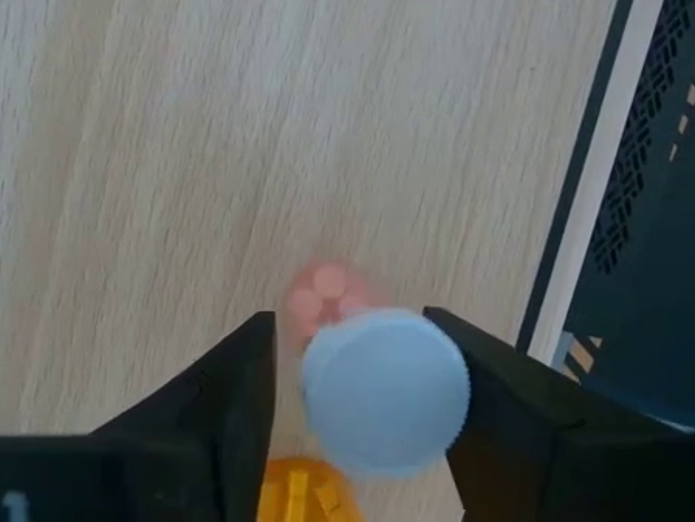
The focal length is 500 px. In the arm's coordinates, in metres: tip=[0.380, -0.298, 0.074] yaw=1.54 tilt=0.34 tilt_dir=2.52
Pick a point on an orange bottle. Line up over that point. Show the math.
Orange bottle: pixel (302, 493)
Going straight down, the gripper lands at: (349, 330)
Gap right in the image: about -0.006 m
Gap up in the image: about -0.049 m
Image right, in the arm's axes = (cos(yaw), sin(yaw)) = (cos(1.54), sin(1.54)) = (0.031, 1.000)
Image up, in the arm's axes = (-sin(yaw), cos(yaw)) = (-1.000, 0.031)
Move = gap right * image right + gap up * image up = -0.006 * (0.031, 1.000) + (-0.049) * (-1.000, 0.031) = (0.049, -0.008) m
Goal = tip + move = (0.380, -0.298) + (0.049, -0.008) = (0.429, -0.306) m
Distance to move = sqrt(0.049^2 + (-0.008)^2) = 0.050 m
Lined up already (within 0.02 m)? 0.050 >= 0.02, so no
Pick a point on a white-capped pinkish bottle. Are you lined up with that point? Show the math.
White-capped pinkish bottle: pixel (387, 394)
Going straight down, the gripper lands at: (349, 330)
Gap right in the image: about -0.003 m
Gap up in the image: about -0.002 m
Image right, in the arm's axes = (cos(yaw), sin(yaw)) = (cos(1.54), sin(1.54)) = (0.031, 1.000)
Image up, in the arm's axes = (-sin(yaw), cos(yaw)) = (-1.000, 0.031)
Move = gap right * image right + gap up * image up = -0.003 * (0.031, 1.000) + (-0.002) * (-1.000, 0.031) = (0.002, -0.003) m
Goal = tip + move = (0.380, -0.298) + (0.002, -0.003) = (0.382, -0.301) m
Distance to move = sqrt(0.002^2 + (-0.003)^2) = 0.004 m
Lined up (within 0.02 m)? 0.004 < 0.02, so yes
